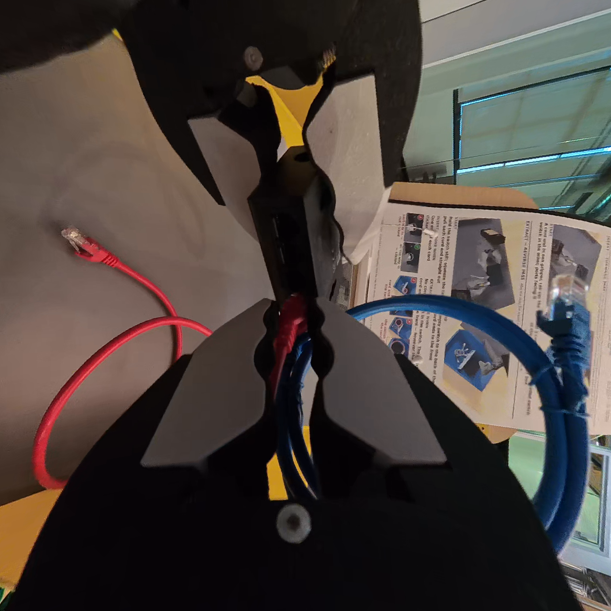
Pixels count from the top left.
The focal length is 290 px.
<question>I need to know: is the spot at pixel x=25, y=160 over 3.1 inches from the camera? Reply YES or NO.</question>
<answer>YES</answer>
<question>What depth would a depth sensor at the camera report for the spot at pixel x=551, y=459? Report lengths in inches. Just the number.</question>
<answer>4.0</answer>
<question>What is the true 3D distance from the spot at pixel x=67, y=152 to the spot at pixel x=314, y=267? Report lengths in inches. Just the number.</question>
<answer>8.5</answer>
<question>Is the spot at pixel x=67, y=152 nearer to the camera than the spot at pixel x=565, y=88, or the other way round?</question>
<answer>spot at pixel x=67, y=152</answer>
<question>Find the depth of the spot at pixel x=115, y=368. Report lengths in inches. Just the number.</question>
<answer>9.8</answer>
